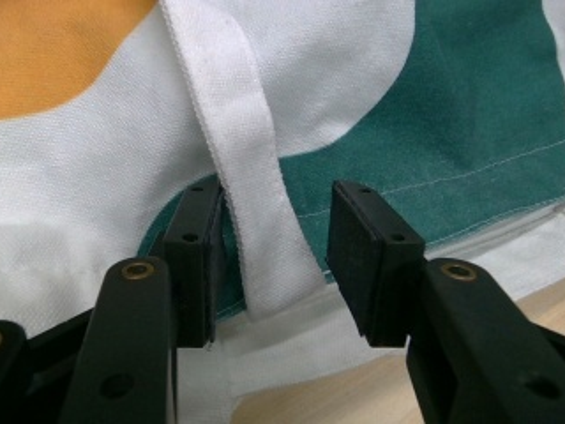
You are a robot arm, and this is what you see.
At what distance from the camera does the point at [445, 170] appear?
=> About 171 millimetres.
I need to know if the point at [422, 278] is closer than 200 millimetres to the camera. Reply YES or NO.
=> YES.
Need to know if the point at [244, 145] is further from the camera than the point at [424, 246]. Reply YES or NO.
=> YES.
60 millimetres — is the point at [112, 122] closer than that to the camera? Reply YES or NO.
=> NO.
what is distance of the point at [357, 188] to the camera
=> About 106 millimetres.
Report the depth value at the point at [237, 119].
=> About 106 millimetres.
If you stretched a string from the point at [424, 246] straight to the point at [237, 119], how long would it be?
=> About 59 millimetres.
